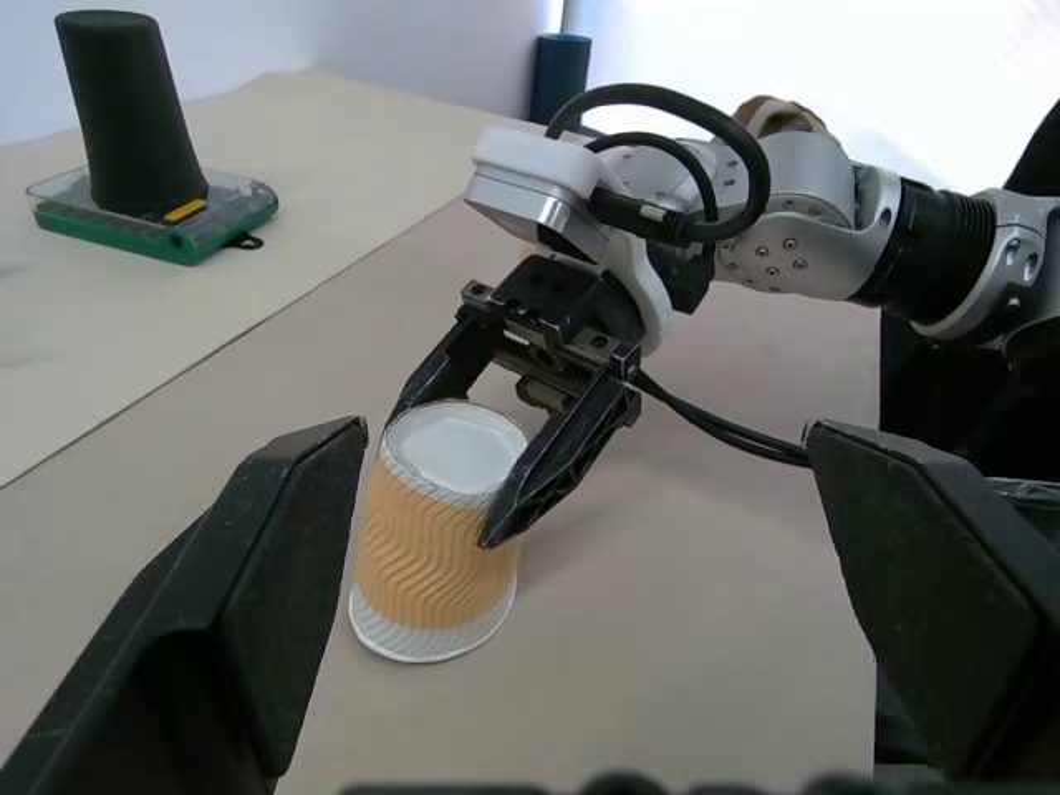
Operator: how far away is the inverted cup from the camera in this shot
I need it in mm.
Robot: 223
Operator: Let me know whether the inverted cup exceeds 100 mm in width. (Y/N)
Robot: N.
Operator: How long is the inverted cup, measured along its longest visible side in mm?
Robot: 106
